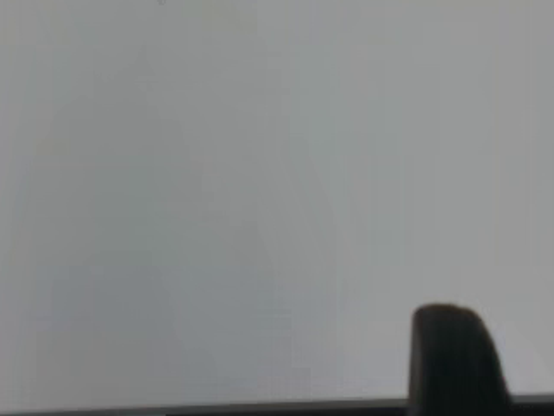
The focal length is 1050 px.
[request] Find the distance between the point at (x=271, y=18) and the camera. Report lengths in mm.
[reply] around 543 mm
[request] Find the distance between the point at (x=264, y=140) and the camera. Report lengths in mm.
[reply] around 516 mm
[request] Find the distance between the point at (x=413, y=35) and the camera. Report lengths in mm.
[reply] around 538 mm
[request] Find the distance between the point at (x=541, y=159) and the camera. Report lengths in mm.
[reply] around 512 mm
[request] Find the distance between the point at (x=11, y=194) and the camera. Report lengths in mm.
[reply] around 506 mm
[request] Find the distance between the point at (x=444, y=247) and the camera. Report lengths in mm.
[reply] around 495 mm
